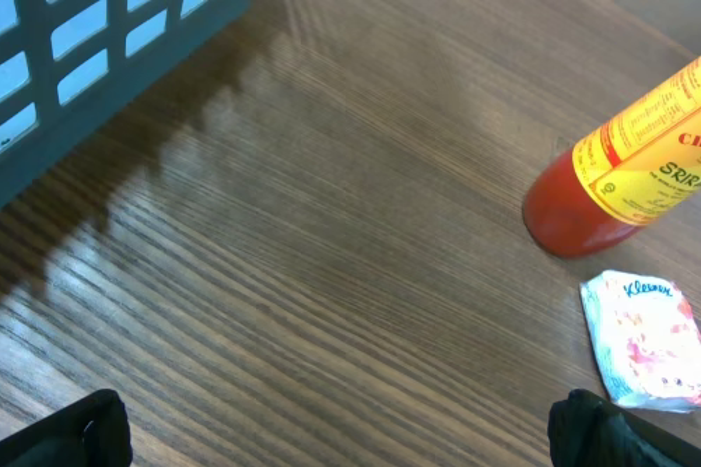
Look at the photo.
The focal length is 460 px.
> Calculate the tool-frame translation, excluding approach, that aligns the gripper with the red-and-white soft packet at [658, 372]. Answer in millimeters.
161 mm to the right, 86 mm down
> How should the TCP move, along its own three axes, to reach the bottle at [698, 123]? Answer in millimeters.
155 mm to the right, 36 mm up, 132 mm forward
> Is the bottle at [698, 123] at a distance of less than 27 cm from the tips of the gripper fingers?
Yes
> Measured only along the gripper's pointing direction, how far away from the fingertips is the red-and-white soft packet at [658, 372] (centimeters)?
11.1 cm
